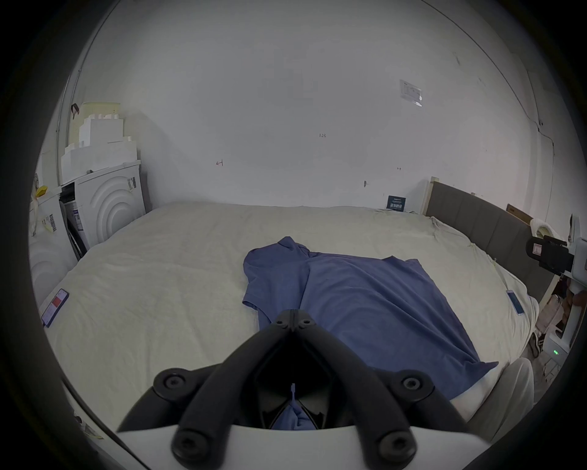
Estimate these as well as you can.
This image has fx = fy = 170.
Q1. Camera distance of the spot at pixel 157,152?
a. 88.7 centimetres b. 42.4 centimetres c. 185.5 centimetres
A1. a

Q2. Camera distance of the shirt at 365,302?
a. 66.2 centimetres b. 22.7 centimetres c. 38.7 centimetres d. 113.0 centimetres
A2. c

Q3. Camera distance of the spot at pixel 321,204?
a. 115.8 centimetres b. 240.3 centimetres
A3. a

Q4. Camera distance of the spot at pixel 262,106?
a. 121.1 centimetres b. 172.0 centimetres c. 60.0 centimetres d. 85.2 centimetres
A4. d

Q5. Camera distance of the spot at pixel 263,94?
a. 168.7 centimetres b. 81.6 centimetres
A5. b

